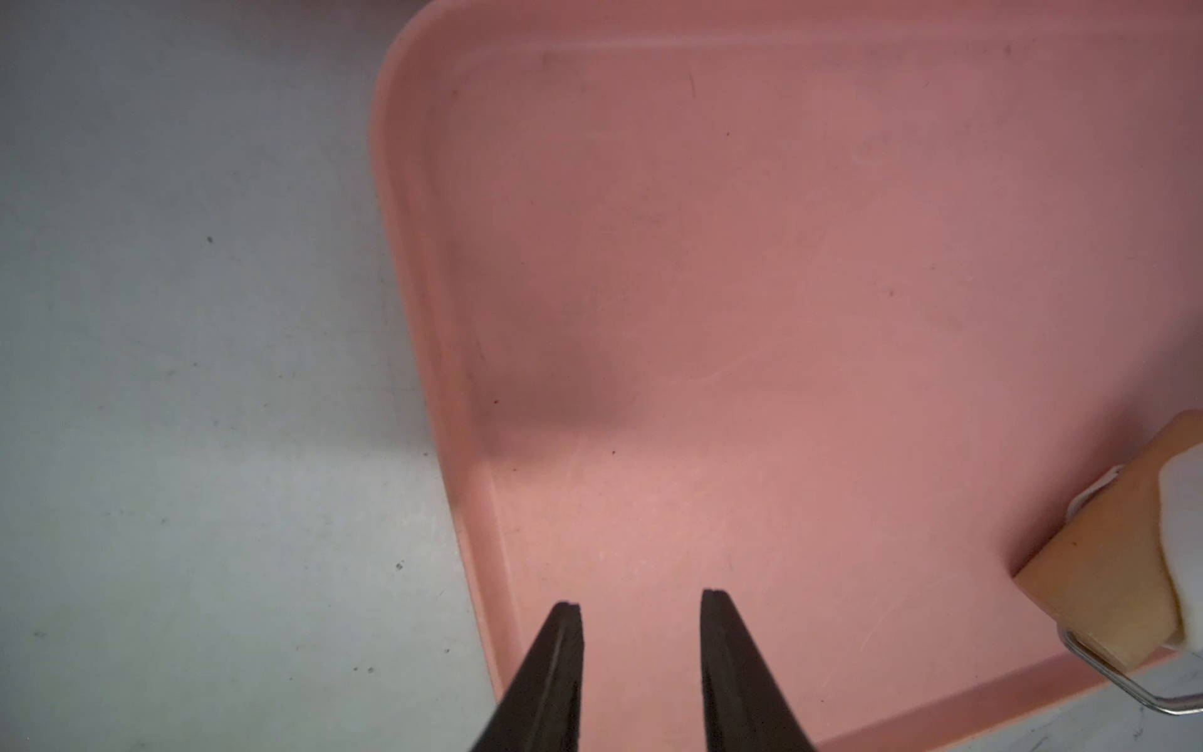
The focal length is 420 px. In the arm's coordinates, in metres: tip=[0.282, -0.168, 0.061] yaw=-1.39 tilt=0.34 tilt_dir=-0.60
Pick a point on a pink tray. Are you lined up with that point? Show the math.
Pink tray: pixel (799, 254)
Spot straight below the gripper: (577, 507)
Gap right in the picture: about 0.072 m
Gap up in the picture: about 0.074 m
Picture right, in the arm's axes = (cos(yaw), sin(yaw)) = (cos(-1.39), sin(-1.39)) = (0.180, -0.984)
Picture up, in the arm's axes = (-sin(yaw), cos(yaw)) = (0.984, 0.180)
Move = gap right * picture right + gap up * picture up = 0.072 * (0.180, -0.984) + 0.074 * (0.984, 0.180) = (0.086, -0.058) m
Target = tip + move = (0.282, -0.168) + (0.086, -0.058) = (0.368, -0.226) m
Length of the move = sqrt(0.086^2 + (-0.058)^2) = 0.104 m
Lined up (within 0.02 m)? 0.104 >= 0.02, so no
